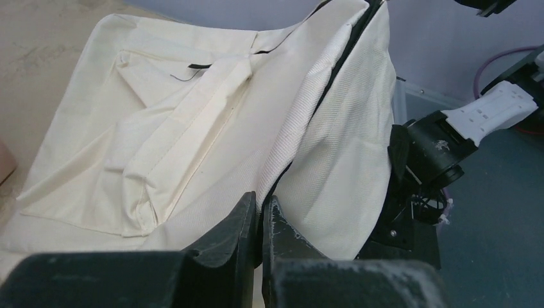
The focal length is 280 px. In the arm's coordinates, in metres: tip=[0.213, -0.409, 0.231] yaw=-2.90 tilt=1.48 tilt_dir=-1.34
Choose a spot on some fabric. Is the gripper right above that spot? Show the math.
Fabric: pixel (172, 136)
Going straight down, the gripper lands at: (262, 200)
Error right in the picture ≈ -0.085 m
Error up in the picture ≈ 0.124 m
Picture right, in the arm's axes = (cos(yaw), sin(yaw)) = (cos(-2.90), sin(-2.90)) = (-0.971, -0.239)
Picture up, in the arm's axes = (-sin(yaw), cos(yaw)) = (0.239, -0.971)
Move = error right * picture right + error up * picture up = -0.085 * (-0.971, -0.239) + 0.124 * (0.239, -0.971) = (0.112, -0.100) m
Goal = tip + move = (0.213, -0.409) + (0.112, -0.100) = (0.325, -0.509) m
Length of the move = sqrt(0.112^2 + (-0.100)^2) = 0.150 m
Lined up (within 0.02 m)? 0.150 >= 0.02, so no
